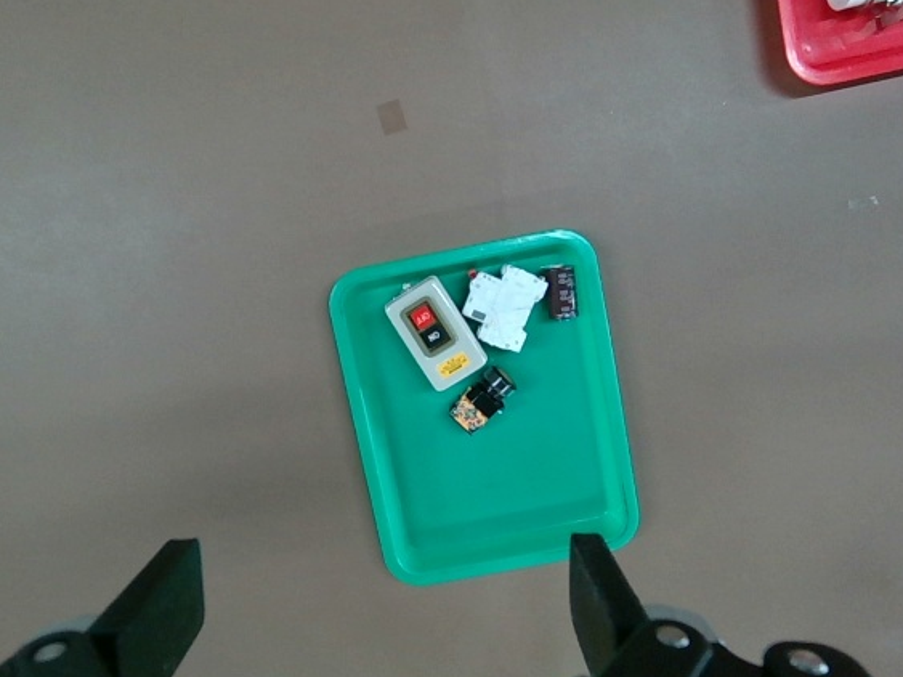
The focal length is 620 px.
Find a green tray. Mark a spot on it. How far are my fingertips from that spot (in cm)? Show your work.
Where the fingertips would meet: at (389, 548), depth: about 16.4 cm
Green tray: at (489, 502), depth: about 65.3 cm
Ahead = object depth - fingertip depth = 65.3 - 16.4 = 48.9 cm
Right of the fingertips: about 7.5 cm
Down from the fingertips: about 13.7 cm
Straight-line distance = sqrt(ahead^2 + right^2 + down^2) = sqrt(48.9^2 + 7.5^2 + 13.7^2) = 51.3 cm
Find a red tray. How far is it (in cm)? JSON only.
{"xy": [831, 45], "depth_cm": 59.1}
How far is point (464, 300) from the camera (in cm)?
61.4
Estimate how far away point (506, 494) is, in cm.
65.2
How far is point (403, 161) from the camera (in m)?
0.609
